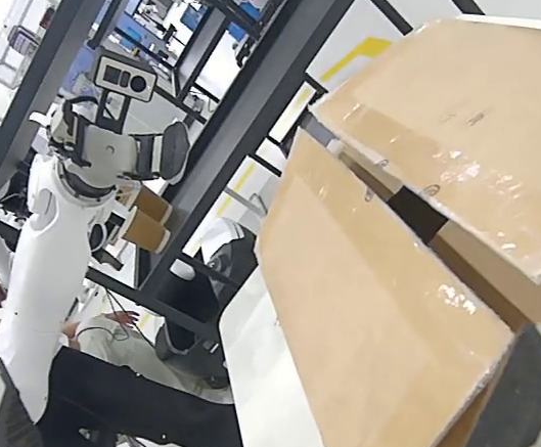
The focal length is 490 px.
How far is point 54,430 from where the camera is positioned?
1.050 m

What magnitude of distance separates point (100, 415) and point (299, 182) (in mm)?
971

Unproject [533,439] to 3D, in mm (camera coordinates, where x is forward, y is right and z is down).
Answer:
(73, 42, 35)

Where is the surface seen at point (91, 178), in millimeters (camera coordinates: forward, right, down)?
(573, -206, -44)

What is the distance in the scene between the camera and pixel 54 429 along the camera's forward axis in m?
1.050

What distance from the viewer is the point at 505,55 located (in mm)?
302

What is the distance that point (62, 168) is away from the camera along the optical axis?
59.5 centimetres

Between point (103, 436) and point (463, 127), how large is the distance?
1.170 metres

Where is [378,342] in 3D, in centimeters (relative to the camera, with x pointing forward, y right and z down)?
(24.7, 5.4, 6.4)

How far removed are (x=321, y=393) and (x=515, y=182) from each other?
0.490 feet

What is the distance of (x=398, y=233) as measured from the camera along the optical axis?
0.271 meters

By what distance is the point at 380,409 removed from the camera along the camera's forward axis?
22.5cm

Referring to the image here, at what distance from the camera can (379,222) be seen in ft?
0.956

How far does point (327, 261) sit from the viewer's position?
0.324m

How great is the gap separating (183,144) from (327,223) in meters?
0.234

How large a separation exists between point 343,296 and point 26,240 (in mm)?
499

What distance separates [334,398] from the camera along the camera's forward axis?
258 mm
